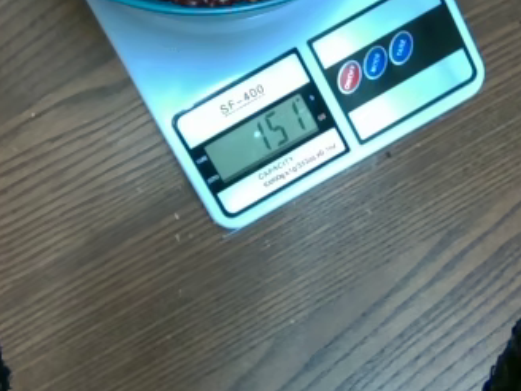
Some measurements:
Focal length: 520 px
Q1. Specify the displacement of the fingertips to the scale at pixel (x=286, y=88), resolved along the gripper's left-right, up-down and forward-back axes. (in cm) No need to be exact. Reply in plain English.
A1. Estimate: 1 cm to the right, 0 cm up and 17 cm forward.

